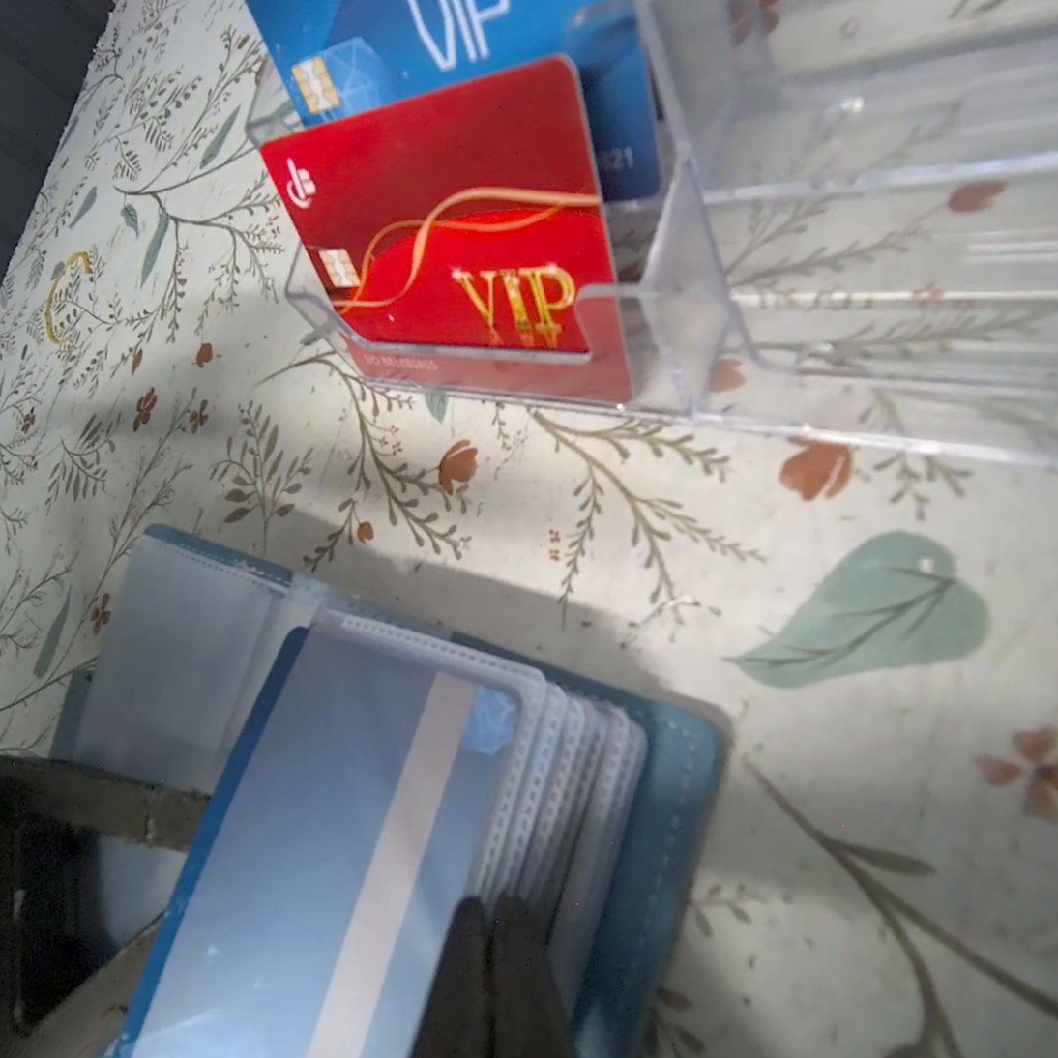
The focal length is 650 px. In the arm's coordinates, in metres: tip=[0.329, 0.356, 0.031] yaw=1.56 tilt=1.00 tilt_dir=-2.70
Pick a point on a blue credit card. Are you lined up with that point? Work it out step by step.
Blue credit card: at (325, 883)
Spot straight below the gripper: (560, 924)
Error right in the picture ≈ -0.030 m
Error up in the picture ≈ 0.007 m
Picture right, in the arm's axes = (cos(yaw), sin(yaw)) = (cos(1.56), sin(1.56)) = (0.011, 1.000)
Picture up, in the arm's axes = (-sin(yaw), cos(yaw)) = (-1.000, 0.011)
Move = error right × picture right + error up × picture up = -0.030 × (0.011, 1.000) + 0.007 × (-1.000, 0.011) = (-0.007, -0.030) m
Target = tip + move = (0.329, 0.356) + (-0.007, -0.030) = (0.322, 0.326) m
Distance to move = √((-0.007)² + (-0.030)²) = 0.031 m
Lined up (within 0.02 m)? 0.031 ≥ 0.02, so no
